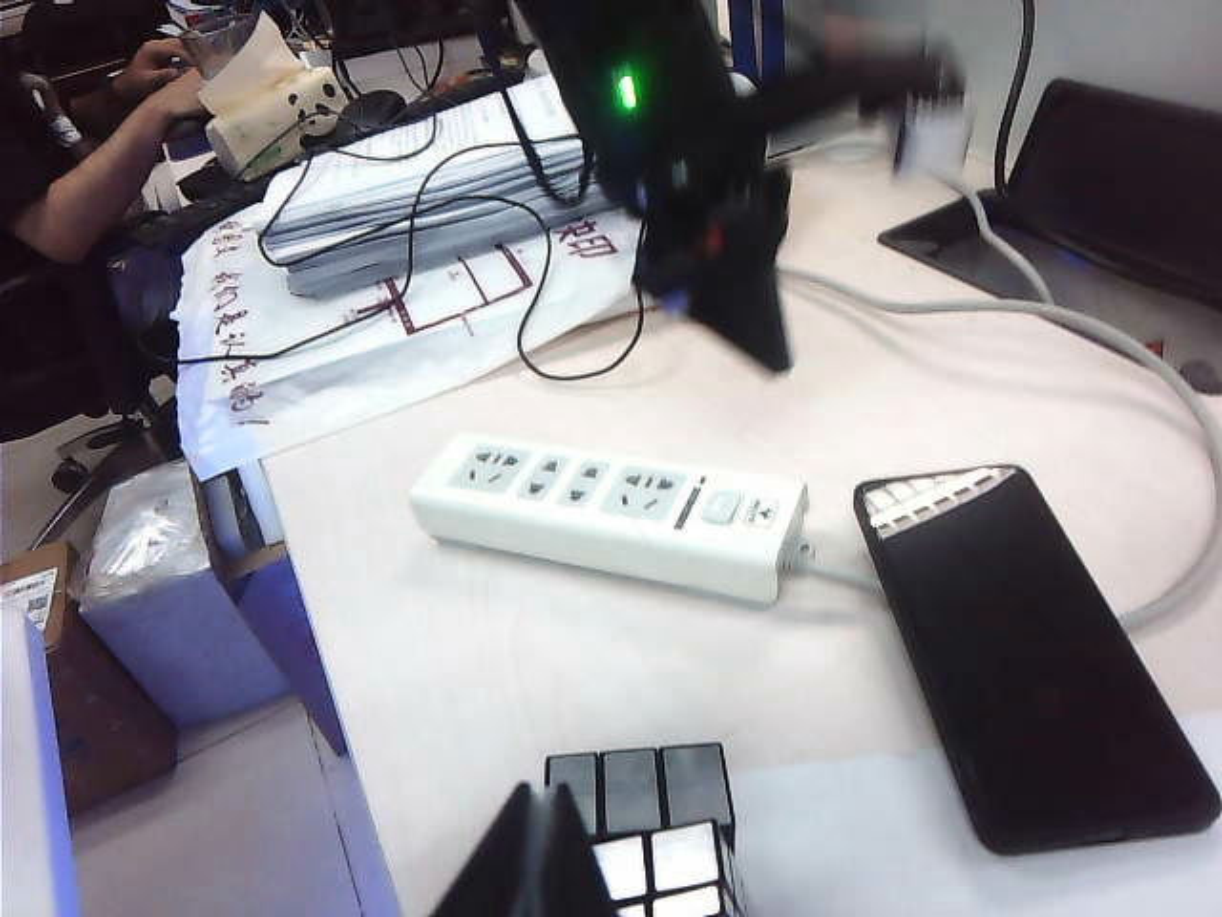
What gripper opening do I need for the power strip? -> ~5.9 cm
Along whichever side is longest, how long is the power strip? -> ~19.7 cm
